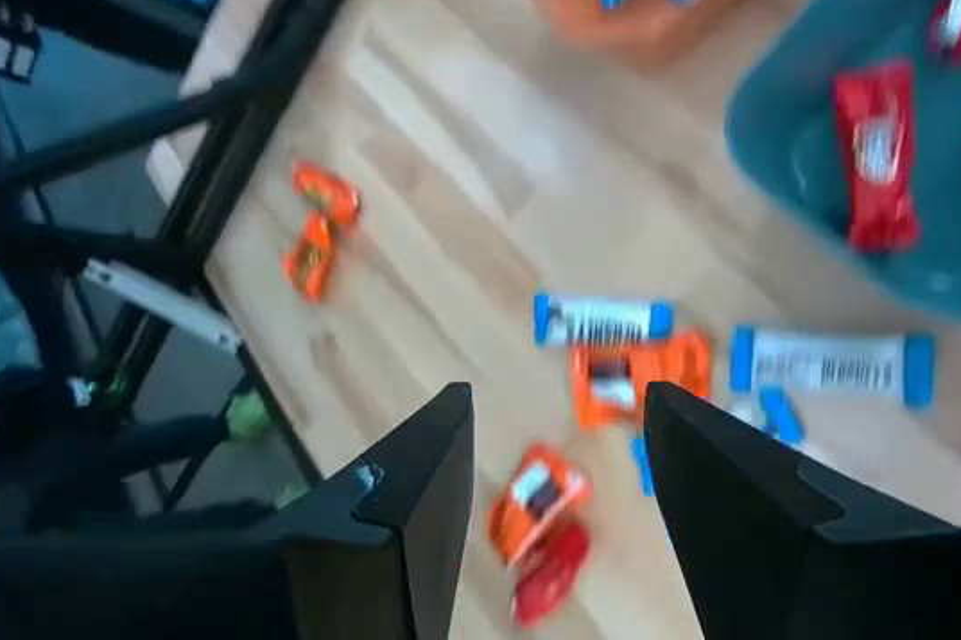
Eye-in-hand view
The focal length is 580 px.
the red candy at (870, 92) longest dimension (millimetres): 92
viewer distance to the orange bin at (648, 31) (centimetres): 30.4
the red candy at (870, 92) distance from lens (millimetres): 284
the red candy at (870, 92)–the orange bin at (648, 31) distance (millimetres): 114
